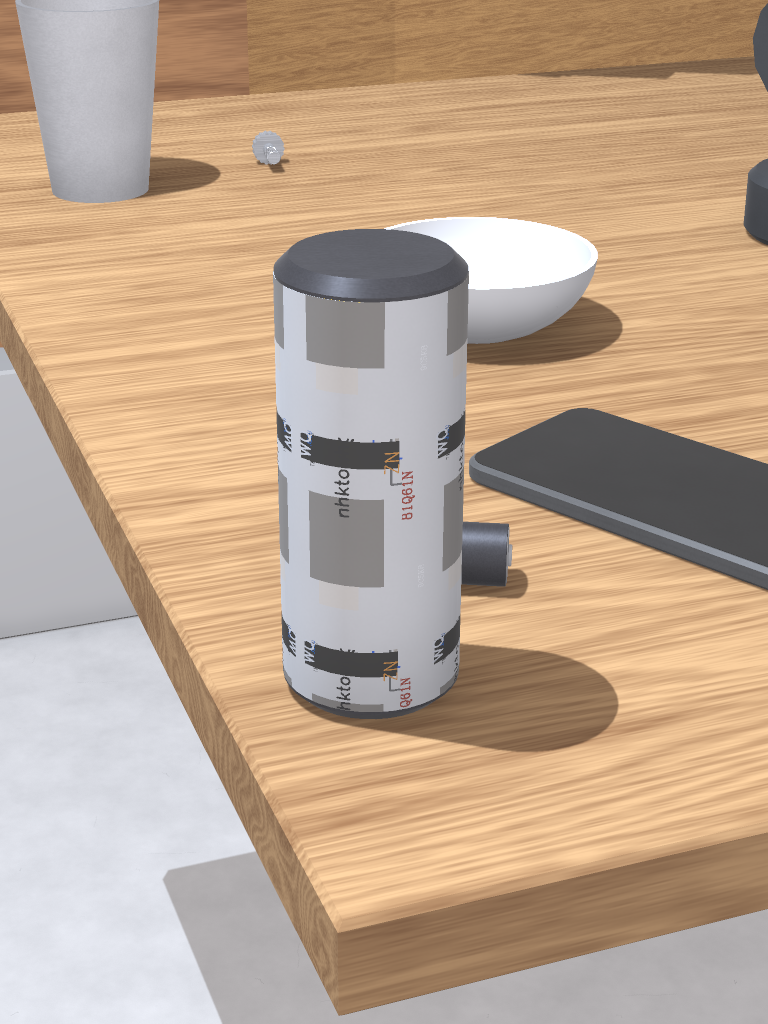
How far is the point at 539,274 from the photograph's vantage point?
84.3 cm

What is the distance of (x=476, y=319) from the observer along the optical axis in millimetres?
769

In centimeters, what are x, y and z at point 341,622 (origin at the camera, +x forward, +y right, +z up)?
(50.0, -1.2, -3.1)

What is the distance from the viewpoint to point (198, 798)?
2.000m

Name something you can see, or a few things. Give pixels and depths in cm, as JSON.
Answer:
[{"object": "can", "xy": [371, 467], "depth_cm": 47.8}]

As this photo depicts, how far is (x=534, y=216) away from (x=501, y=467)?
14.20 inches

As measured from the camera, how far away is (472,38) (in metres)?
4.562

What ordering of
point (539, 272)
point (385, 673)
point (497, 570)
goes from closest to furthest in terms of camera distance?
1. point (385, 673)
2. point (497, 570)
3. point (539, 272)

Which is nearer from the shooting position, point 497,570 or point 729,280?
point 497,570

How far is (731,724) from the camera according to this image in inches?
20.28

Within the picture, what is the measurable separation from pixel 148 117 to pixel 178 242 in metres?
0.107

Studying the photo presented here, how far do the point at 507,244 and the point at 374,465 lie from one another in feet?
1.307

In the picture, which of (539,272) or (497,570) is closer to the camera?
(497,570)

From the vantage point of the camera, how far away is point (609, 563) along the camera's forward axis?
60.7 centimetres

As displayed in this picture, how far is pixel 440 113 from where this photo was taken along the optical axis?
1208 millimetres

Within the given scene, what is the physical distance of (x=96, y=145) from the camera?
3.245 ft

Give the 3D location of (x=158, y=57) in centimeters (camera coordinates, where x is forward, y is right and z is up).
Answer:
(262.4, -33.4, 67.3)

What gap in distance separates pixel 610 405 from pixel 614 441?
0.058 meters
